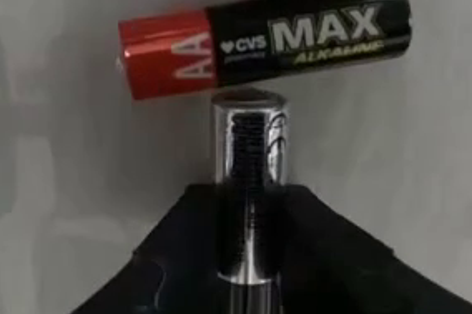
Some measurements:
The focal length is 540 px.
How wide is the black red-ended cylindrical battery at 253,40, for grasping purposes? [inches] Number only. 0.5
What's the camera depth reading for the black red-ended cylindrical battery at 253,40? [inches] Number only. 3.5
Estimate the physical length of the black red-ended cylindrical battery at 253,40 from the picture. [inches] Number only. 1.9
